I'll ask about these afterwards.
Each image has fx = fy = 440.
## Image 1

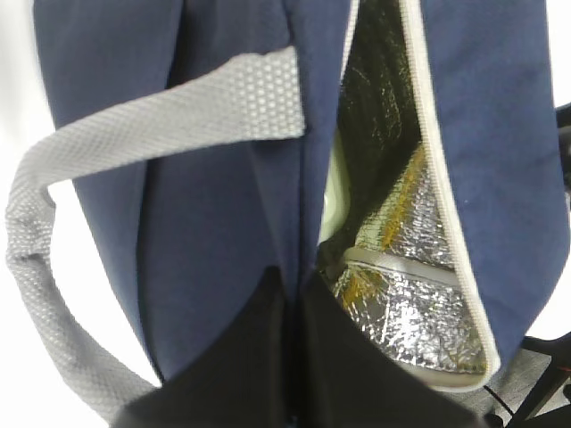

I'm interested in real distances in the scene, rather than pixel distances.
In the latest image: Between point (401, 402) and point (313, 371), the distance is 17 mm.
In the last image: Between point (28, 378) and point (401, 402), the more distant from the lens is point (28, 378).
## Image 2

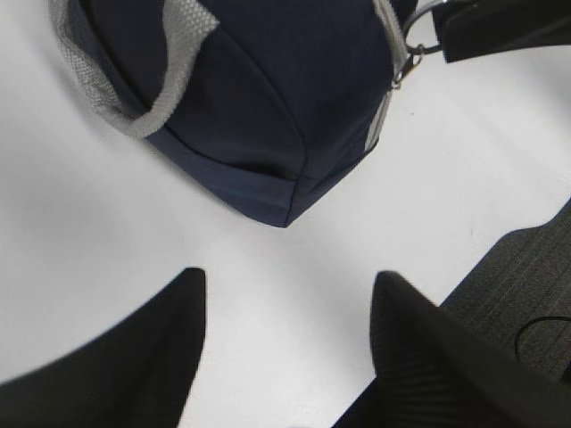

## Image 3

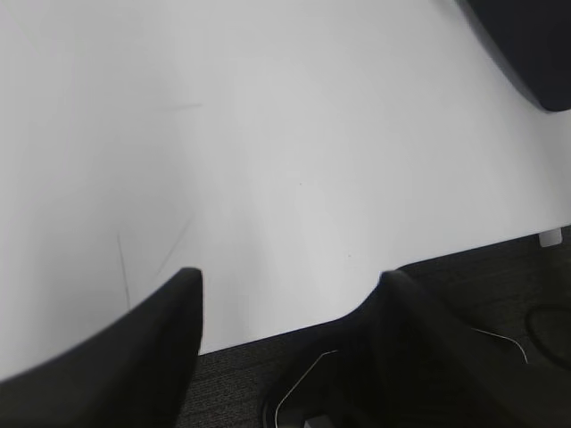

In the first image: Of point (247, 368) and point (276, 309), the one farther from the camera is point (276, 309).
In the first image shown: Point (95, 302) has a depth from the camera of 227 mm.
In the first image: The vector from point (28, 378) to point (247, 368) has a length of 224 mm.
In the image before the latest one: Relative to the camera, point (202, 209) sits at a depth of 285 mm.
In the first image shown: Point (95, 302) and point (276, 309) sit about 167 mm from each other.
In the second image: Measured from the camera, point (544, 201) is 349 mm away.
